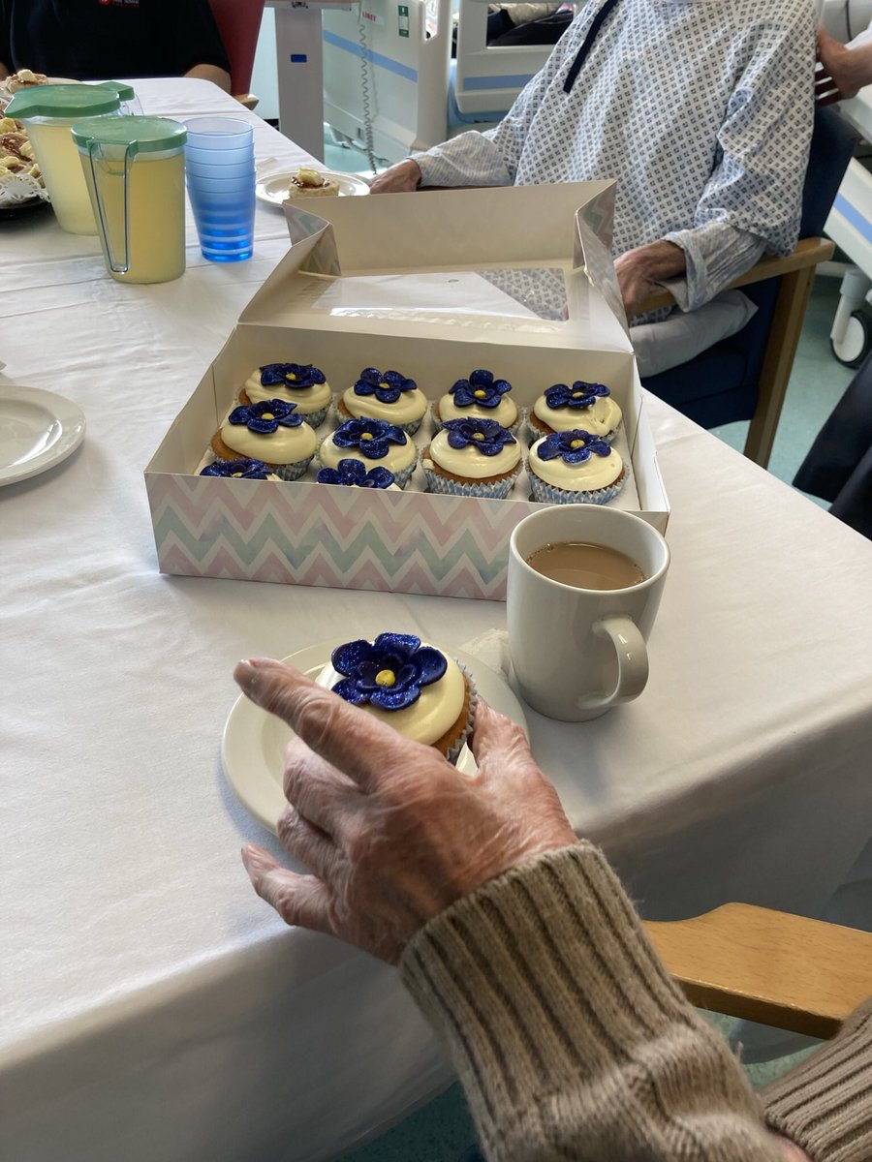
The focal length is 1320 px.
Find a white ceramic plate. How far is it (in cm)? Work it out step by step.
Location: (272, 736)
Endpoints: (221, 761), (502, 680)
Span in the image = √((502 − 221)² + (761 − 680)²) = 292 px
True span ≈ 15.3 cm
Depth = focal length × true span ÷ span in the image = 1320 × 15.3 ÷ 292 = 69.2 cm
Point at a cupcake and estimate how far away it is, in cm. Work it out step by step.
Location: (406, 688)
Endpoints: (333, 651), (471, 722)
Span in the image = √((471 − 333)² + (722 − 651)²) = 155 px
True span ≈ 7.9 cm
Depth = focal length × true span ÷ span in the image = 1320 × 7.9 ÷ 155 = 67.3 cm
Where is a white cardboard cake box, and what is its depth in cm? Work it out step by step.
Location: (434, 344)
Endpoints: (164, 571), (610, 204)
Span in the image = √((610 − 164)² + (571 − 204)²) = 578 px
True span ≈ 42.6 cm
Depth = focal length × true span ÷ span in the image = 1320 × 42.6 ÷ 578 = 97.3 cm
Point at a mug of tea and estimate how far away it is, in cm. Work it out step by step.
Location: (582, 606)
Endpoints: (569, 720), (594, 504)
Span in the image = √((594 − 569)² + (720 − 504)²) = 217 px
True span ≈ 11.6 cm
Depth = focal length × true span ÷ span in the image = 1320 × 11.6 ÷ 217 = 70.6 cm
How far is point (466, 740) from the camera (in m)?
0.680
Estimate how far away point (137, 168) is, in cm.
111.1
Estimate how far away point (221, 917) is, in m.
0.631
